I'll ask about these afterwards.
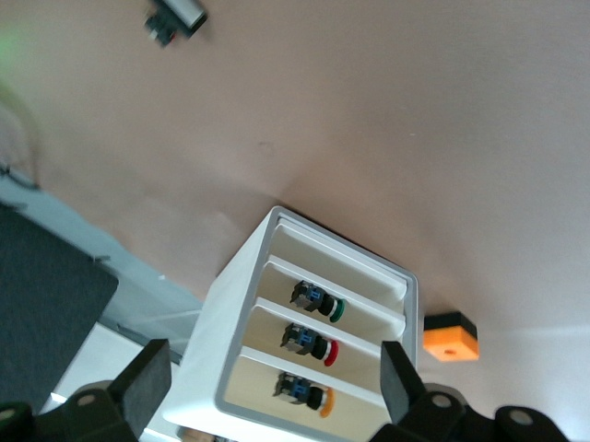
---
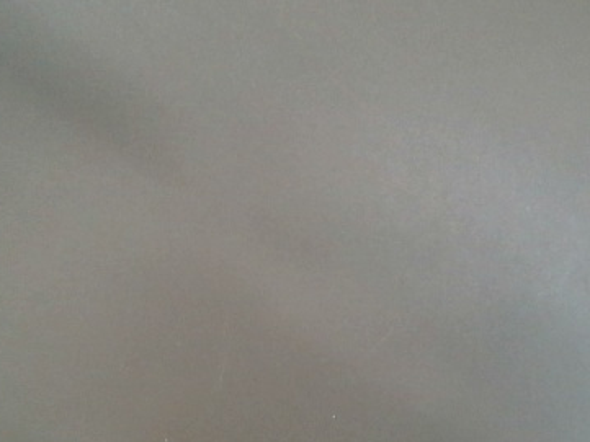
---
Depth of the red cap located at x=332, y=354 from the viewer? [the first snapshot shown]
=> Roughly 509 millimetres
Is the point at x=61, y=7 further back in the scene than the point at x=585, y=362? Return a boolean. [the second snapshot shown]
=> False
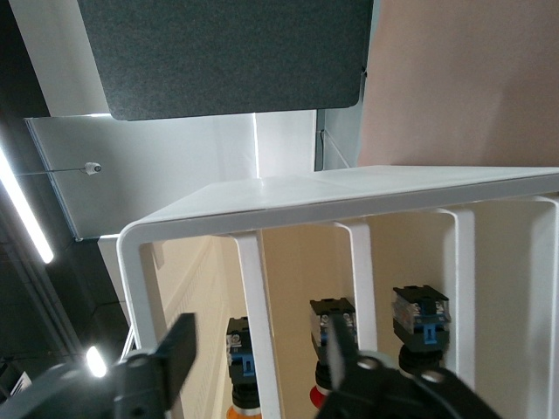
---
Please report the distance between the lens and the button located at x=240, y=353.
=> Roughly 242 millimetres
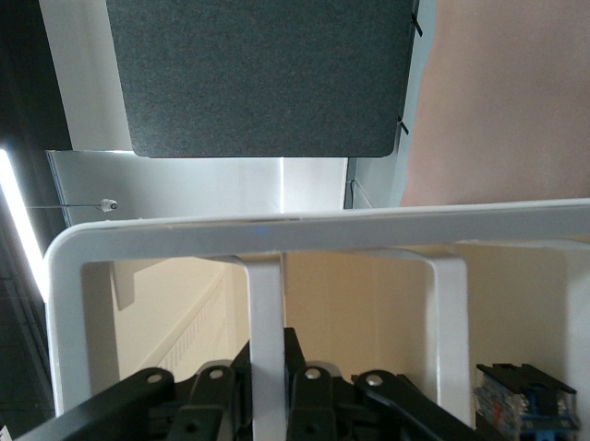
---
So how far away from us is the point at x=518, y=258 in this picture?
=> Roughly 182 millimetres
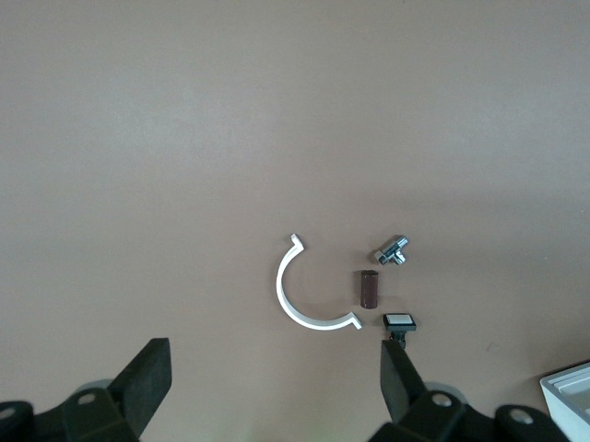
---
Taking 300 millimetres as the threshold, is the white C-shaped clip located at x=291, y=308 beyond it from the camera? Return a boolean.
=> True
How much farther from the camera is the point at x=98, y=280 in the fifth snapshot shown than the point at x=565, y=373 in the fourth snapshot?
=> 470 millimetres
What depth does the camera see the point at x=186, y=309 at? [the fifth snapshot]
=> Roughly 639 millimetres
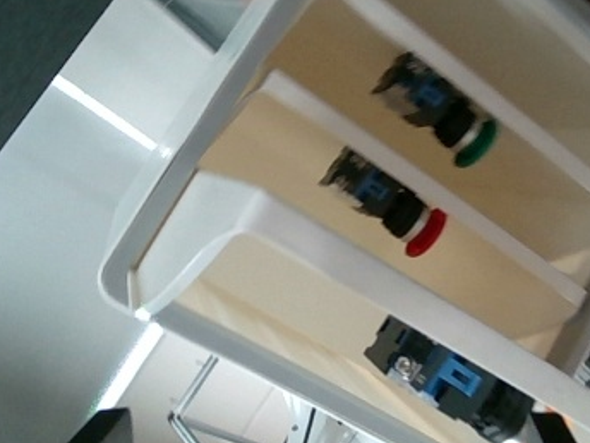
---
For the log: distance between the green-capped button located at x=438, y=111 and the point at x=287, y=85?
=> Roughly 103 millimetres
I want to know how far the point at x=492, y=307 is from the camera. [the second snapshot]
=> Roughly 414 millimetres
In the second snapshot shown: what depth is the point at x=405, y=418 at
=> Roughly 429 millimetres
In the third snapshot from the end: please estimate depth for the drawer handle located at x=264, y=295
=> Roughly 121 millimetres
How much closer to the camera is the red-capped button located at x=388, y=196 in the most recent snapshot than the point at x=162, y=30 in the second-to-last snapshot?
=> 155 millimetres
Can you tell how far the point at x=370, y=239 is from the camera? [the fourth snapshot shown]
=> Roughly 119 millimetres
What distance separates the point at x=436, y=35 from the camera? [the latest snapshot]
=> Roughly 394 millimetres
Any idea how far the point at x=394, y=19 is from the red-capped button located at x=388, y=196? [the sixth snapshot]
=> Roughly 104 millimetres
